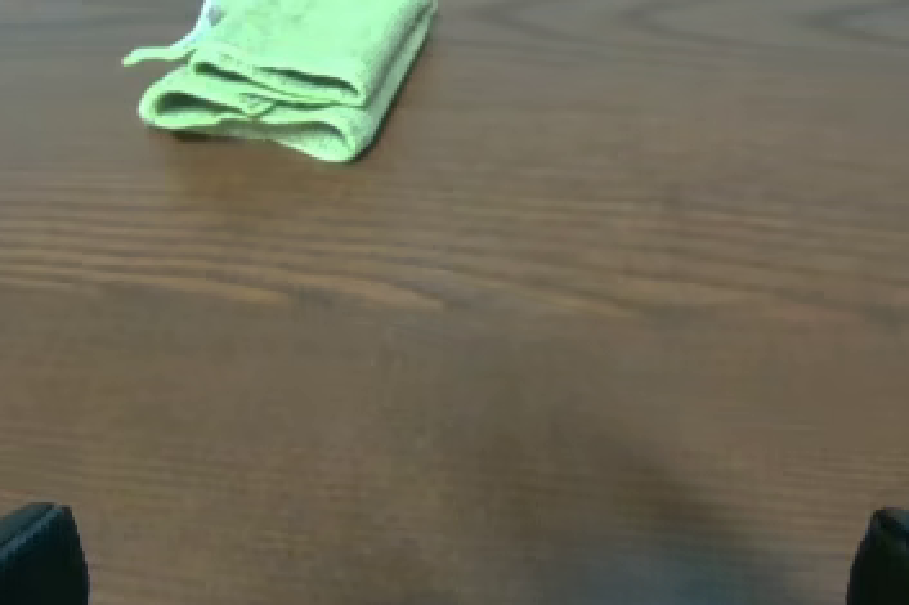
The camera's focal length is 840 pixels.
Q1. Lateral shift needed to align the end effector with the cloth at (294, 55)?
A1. Left 79 mm.

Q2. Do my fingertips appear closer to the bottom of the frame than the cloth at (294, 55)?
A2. Yes.

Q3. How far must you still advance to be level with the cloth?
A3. 330 mm.

